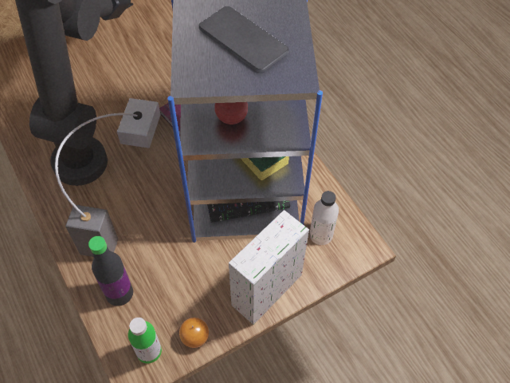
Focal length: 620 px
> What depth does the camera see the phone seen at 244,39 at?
1.06 m
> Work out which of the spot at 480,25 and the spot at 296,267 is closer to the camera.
The spot at 296,267
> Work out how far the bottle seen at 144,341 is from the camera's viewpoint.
1.16 m
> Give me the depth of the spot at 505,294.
2.25 m
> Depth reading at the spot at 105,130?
1.58 m
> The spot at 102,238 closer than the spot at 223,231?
Yep
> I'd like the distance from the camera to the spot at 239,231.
1.40 m
